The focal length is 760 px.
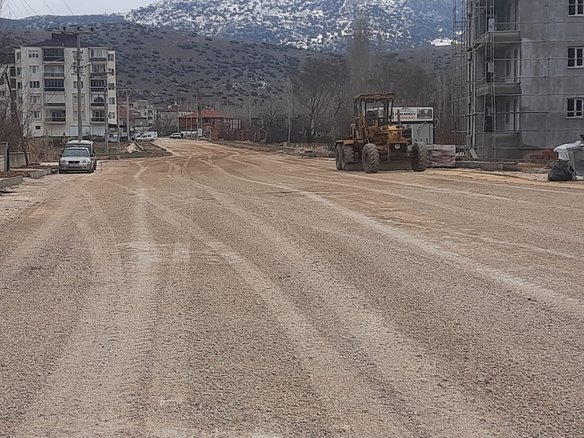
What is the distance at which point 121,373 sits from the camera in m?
5.69

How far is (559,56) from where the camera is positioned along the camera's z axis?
4375 centimetres

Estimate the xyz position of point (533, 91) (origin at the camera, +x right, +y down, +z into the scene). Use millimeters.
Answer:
(13911, -7339, 44000)

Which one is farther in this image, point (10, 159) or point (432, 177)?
point (10, 159)

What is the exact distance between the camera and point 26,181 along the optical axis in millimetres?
28766

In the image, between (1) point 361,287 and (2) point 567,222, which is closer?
(1) point 361,287

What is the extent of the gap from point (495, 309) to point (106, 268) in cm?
499

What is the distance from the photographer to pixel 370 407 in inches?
195

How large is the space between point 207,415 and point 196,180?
73.9 feet

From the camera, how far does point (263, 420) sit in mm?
4754

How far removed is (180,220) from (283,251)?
4.22 meters

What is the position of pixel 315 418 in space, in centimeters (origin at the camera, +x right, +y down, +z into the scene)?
(14, 125, 478)

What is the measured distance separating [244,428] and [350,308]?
304cm

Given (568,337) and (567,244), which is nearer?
(568,337)

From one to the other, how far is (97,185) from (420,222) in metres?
15.1

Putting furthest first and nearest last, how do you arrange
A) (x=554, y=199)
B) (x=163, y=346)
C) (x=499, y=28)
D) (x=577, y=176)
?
(x=499, y=28) → (x=577, y=176) → (x=554, y=199) → (x=163, y=346)

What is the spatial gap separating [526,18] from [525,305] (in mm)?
40043

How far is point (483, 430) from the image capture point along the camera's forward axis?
4574 mm

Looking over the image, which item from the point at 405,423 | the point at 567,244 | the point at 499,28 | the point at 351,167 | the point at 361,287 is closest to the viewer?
the point at 405,423

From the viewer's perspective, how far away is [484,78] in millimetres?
45500

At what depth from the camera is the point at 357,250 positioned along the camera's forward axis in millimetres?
10836

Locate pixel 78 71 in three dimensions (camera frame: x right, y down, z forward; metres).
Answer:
(-15.20, -10.51, 54.19)

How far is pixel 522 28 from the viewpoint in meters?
43.8
